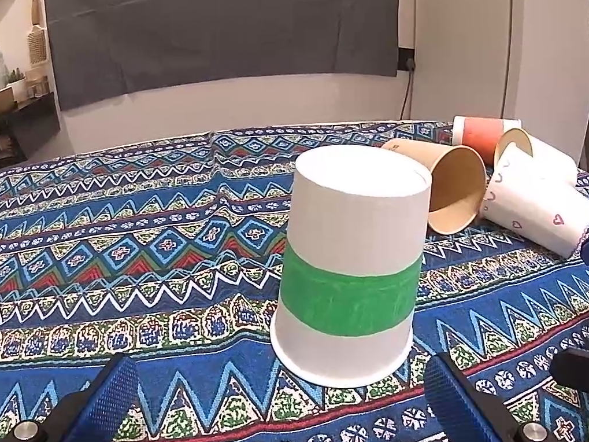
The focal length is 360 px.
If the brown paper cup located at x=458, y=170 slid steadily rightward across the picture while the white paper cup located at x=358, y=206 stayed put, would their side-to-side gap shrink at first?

no

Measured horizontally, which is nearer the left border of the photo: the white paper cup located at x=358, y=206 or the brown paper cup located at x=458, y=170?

the white paper cup

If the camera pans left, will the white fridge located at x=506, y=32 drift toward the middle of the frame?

no

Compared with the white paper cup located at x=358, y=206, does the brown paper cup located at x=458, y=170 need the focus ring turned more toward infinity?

yes

